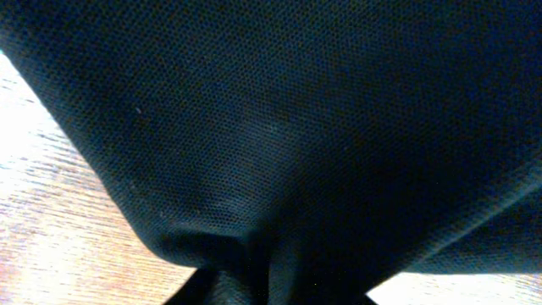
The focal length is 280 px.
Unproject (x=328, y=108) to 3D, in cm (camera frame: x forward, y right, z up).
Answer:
(6.7, 1.4, 1.1)

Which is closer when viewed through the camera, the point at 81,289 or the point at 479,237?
the point at 479,237

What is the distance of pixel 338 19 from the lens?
0.058 m

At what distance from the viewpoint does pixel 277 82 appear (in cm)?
6.4

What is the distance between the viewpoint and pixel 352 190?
2.94 inches

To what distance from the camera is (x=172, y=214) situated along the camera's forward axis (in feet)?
0.252

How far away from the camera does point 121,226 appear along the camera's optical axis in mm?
89

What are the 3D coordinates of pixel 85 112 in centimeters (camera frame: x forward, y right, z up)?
(6.4, -4.4, 1.0)

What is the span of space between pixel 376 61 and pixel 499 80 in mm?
28

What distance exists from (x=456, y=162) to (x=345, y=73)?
3.6 cm

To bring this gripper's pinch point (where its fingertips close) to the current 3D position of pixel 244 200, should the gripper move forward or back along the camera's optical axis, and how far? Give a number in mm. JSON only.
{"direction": "back", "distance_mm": 18}

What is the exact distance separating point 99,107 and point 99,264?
0.065 meters

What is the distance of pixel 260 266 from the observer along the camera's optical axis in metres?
0.085

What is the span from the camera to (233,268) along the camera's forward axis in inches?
3.09

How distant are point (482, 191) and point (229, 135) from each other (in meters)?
0.064

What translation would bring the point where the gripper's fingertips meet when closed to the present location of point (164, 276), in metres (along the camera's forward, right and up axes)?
(0.008, -0.040, -0.013)

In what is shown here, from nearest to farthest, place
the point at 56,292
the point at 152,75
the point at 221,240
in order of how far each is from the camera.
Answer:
the point at 152,75, the point at 221,240, the point at 56,292

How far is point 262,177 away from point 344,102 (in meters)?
0.029

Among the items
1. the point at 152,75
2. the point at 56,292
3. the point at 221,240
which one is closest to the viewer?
the point at 152,75

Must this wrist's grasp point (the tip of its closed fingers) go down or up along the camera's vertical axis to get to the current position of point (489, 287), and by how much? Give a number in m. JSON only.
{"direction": "down", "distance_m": 0.026}

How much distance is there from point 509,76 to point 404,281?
89 mm

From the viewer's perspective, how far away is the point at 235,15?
57 mm

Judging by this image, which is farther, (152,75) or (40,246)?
(40,246)

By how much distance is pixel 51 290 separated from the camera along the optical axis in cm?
10.3

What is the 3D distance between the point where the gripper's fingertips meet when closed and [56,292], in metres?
0.084

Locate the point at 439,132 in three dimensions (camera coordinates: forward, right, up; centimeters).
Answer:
(6.7, 4.1, 0.5)

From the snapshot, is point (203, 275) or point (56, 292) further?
point (56, 292)
